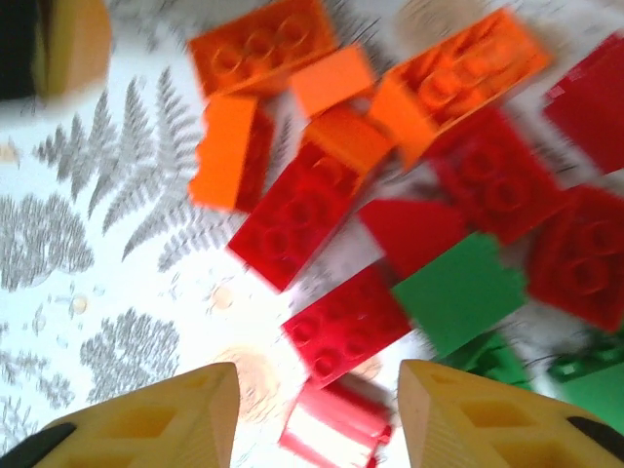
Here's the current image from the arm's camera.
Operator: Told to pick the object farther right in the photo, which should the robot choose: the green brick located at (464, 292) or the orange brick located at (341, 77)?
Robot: The green brick
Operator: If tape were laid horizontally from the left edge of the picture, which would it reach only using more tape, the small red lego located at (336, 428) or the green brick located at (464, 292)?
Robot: The green brick
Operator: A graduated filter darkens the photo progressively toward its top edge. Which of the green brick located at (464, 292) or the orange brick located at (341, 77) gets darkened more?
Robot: The orange brick
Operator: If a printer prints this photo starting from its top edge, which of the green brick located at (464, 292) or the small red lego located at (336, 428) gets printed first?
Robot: The green brick
